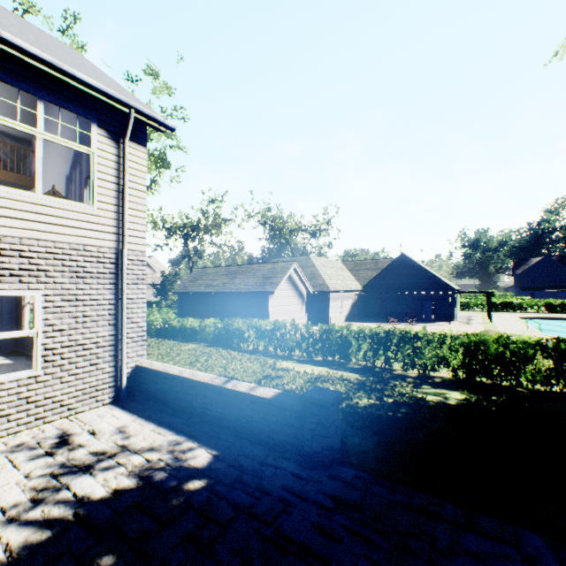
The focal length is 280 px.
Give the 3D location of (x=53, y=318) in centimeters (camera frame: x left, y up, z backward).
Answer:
(450, -70, -555)

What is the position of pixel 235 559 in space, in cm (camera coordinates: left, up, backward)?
(44, -259, -266)

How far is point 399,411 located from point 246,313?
14.9 metres

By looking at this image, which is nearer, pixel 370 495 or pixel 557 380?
pixel 370 495

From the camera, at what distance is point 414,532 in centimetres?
293

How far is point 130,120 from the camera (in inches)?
259

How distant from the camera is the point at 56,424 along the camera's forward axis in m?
5.41

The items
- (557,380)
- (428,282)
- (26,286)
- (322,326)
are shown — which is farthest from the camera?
(428,282)

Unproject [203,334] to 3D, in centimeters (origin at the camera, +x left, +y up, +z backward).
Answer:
(512, -335, -1831)

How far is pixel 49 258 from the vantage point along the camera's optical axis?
217 inches

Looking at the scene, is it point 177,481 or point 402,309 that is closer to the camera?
point 177,481

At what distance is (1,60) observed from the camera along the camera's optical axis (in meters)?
5.01

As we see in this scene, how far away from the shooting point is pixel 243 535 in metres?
2.91

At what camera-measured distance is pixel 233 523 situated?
3070 mm

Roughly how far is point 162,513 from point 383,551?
239 centimetres

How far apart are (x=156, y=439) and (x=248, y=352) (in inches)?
415

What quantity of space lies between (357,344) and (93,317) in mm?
10996

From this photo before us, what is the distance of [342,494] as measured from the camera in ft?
11.4

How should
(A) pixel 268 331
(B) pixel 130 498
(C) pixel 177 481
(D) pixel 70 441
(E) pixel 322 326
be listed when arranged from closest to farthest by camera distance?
1. (B) pixel 130 498
2. (C) pixel 177 481
3. (D) pixel 70 441
4. (E) pixel 322 326
5. (A) pixel 268 331

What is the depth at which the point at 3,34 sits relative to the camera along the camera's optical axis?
186 inches

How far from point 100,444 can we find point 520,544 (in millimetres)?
5683

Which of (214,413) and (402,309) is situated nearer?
(214,413)

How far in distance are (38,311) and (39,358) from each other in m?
0.88
